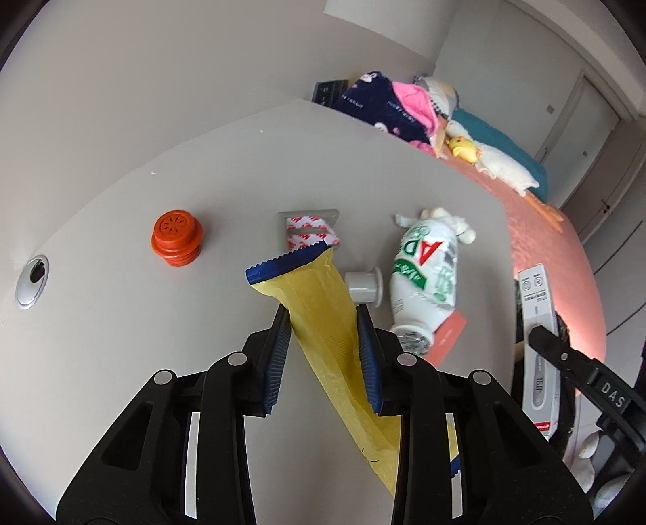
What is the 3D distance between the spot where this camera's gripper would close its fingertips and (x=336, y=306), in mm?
24

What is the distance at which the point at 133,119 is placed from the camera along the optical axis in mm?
189

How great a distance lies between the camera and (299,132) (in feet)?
1.185

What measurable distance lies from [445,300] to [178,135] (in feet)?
1.220

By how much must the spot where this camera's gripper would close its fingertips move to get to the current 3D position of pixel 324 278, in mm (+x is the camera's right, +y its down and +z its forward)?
(1, -25, -15)

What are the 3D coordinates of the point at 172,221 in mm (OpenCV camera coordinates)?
(-116, -27, 164)

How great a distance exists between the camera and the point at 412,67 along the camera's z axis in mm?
1139

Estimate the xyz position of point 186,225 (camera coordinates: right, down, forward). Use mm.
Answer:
(-104, -24, 167)

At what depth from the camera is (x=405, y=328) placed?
0.152 meters

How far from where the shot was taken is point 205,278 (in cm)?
18.0

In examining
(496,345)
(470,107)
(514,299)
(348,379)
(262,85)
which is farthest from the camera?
(470,107)

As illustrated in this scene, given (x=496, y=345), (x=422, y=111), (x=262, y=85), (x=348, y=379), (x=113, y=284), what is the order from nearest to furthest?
(x=348, y=379) < (x=113, y=284) < (x=496, y=345) < (x=262, y=85) < (x=422, y=111)

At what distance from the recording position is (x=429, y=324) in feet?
0.520

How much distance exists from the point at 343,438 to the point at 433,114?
0.682 meters

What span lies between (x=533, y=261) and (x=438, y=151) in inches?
29.93

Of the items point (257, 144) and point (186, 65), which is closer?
point (186, 65)

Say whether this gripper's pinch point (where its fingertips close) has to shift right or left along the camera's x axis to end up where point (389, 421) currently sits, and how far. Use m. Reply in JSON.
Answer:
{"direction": "right", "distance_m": 0.030}

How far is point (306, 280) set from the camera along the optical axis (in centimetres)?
11.2

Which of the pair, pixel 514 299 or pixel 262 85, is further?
pixel 262 85

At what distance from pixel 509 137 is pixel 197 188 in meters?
3.189

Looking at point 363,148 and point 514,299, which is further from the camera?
point 363,148

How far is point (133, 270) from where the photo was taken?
0.538ft

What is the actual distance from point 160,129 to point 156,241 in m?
0.188

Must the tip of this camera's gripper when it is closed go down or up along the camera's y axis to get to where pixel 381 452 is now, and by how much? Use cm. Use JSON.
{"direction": "down", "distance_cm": 5.9}

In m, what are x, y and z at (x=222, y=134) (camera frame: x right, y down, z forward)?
(-0.151, -0.183, 0.316)

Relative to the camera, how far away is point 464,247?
0.279 meters

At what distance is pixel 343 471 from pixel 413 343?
0.099m
